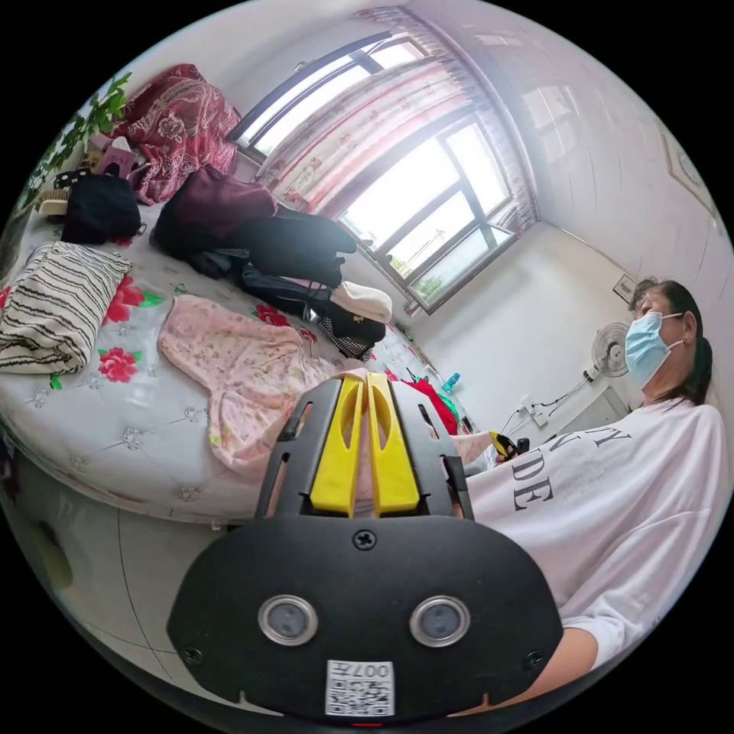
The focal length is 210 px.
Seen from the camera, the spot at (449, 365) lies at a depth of 2.11 m.
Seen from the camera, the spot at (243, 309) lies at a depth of 0.59 m.
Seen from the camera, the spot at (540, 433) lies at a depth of 1.39 m.
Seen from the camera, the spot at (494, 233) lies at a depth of 1.81 m.
